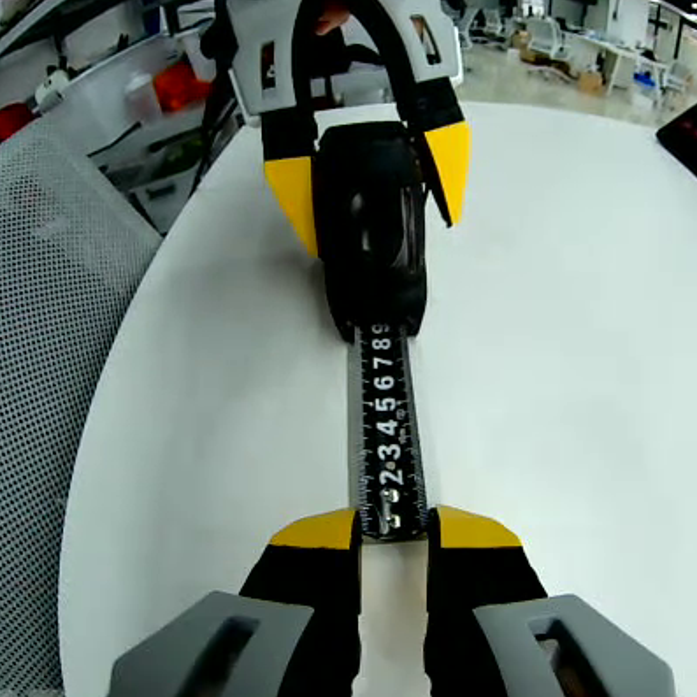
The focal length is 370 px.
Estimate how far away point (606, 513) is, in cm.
11.8
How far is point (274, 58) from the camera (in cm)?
12.3
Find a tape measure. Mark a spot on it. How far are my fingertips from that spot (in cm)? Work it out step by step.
Where the fingertips would meet: at (407, 495), depth ~ 12.5 cm
Tape measure: at (388, 459), depth ~ 12.8 cm
Ahead = object depth - fingertip depth = 12.8 - 12.5 = 0.3 cm
Right of the fingertips ~ -0.7 cm
Down from the fingertips ~ -1.4 cm
Distance = sqrt(ahead**2 + right**2 + down**2) = sqrt(0.3**2 + (-0.7)**2 + (-1.4)**2) = 1.6 cm
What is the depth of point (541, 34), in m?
2.821
